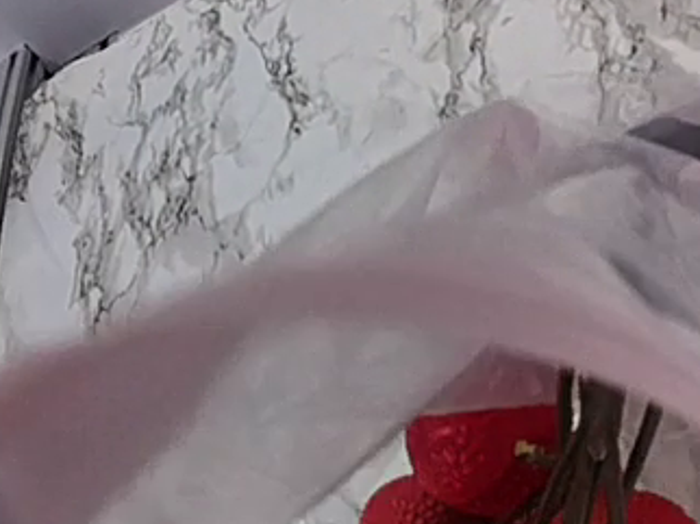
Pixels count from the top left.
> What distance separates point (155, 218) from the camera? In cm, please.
40.4 centimetres
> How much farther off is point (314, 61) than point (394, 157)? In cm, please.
6.3 centimetres
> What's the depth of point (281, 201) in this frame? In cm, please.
36.5 centimetres
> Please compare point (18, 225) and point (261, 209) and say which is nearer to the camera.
point (261, 209)
